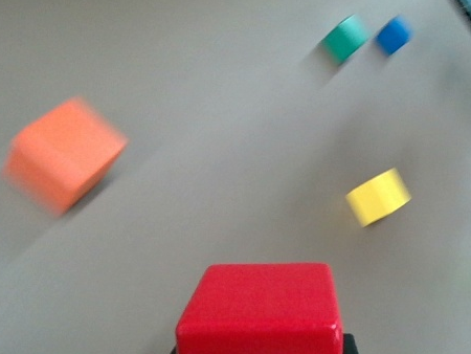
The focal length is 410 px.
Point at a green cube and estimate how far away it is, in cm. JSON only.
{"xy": [349, 35], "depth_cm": 63.9}
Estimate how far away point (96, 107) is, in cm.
34.8
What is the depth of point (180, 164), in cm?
38.1
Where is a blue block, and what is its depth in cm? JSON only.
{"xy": [396, 34], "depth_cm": 80.0}
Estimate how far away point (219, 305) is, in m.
0.134
